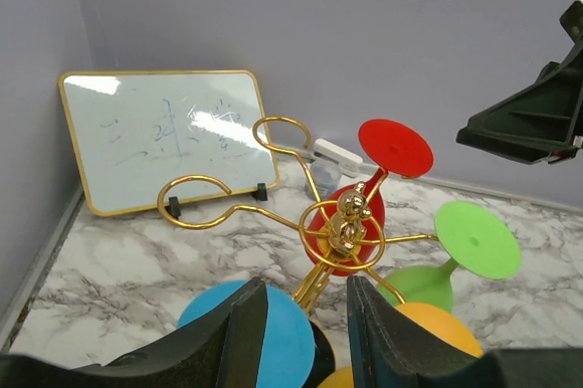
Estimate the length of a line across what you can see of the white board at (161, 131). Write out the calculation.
Actual size ≈ 29.5 cm
Edges: (74, 147), (263, 114)
Size in the image = √((263 - 74)² + (147 - 114)²) = 192 px
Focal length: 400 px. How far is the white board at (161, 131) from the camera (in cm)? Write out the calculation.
Distance = focal length · actual size / size in the image = 400 · 29.5 / 192 = 61.5 cm
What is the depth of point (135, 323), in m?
0.501
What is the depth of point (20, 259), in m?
0.500
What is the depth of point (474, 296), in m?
0.687
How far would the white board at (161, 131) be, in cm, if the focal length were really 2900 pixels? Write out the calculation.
Distance = focal length · actual size / size in the image = 2900 · 29.5 / 192 = 445.6 cm
